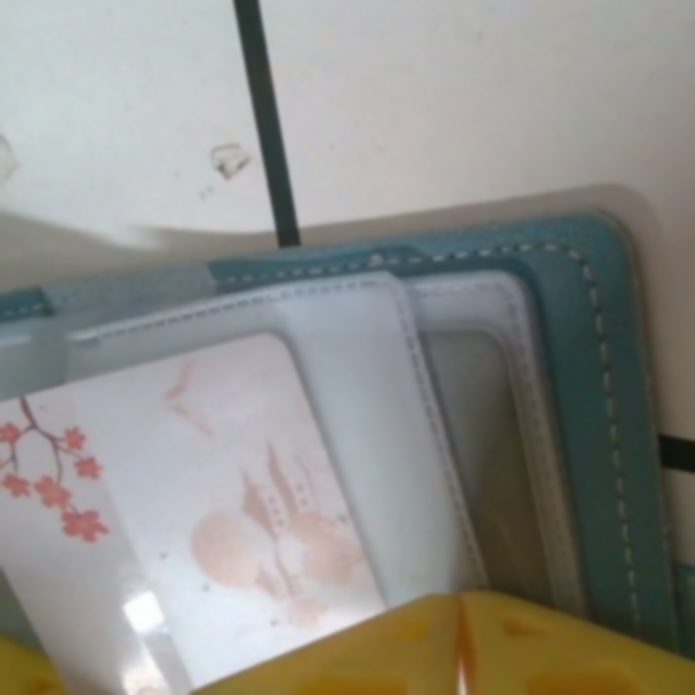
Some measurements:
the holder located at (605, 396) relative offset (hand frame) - right by 1 cm / up by 4 cm / back by 0 cm
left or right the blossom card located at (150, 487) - left
